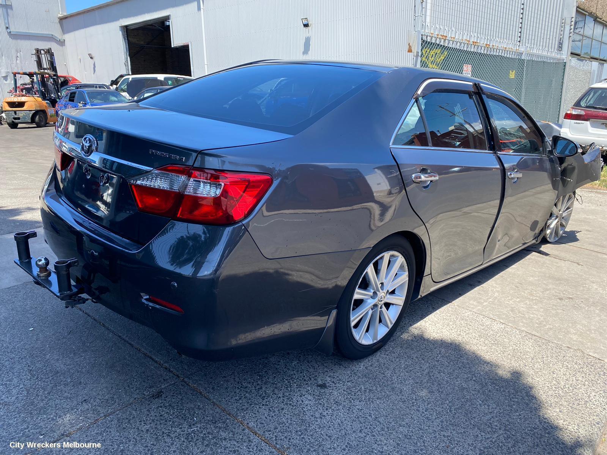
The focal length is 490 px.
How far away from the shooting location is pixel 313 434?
2275 millimetres

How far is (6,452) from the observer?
207cm

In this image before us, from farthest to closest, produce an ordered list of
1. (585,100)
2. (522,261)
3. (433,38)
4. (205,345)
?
(433,38) → (585,100) → (522,261) → (205,345)

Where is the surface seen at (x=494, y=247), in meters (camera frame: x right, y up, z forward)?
(1.50, -0.15, 3.85)

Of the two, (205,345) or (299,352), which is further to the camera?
(299,352)

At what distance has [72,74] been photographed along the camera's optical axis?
34094 millimetres

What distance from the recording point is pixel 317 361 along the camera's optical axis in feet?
9.46

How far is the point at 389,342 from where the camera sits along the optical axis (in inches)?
124

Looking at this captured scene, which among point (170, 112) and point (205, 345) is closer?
point (205, 345)

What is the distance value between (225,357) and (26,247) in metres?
1.42

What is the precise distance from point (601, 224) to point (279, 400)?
5704 millimetres

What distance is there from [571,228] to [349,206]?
5.00 meters

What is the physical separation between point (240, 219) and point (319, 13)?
16.7 m

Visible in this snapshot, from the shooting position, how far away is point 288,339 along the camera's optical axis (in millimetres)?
2350

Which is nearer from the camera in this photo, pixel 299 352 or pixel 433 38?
pixel 299 352

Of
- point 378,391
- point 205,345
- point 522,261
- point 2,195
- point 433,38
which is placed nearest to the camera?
point 205,345

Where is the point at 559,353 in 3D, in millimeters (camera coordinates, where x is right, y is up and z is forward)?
(1634, -807, 3129)

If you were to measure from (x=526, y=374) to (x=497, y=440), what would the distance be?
695mm

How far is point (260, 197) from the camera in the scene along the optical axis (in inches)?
80.5

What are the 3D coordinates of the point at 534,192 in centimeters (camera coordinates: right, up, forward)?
(195, 30, 414)

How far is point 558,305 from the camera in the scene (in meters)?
3.86

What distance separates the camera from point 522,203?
13.1 ft

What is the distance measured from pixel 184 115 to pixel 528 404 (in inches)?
93.4
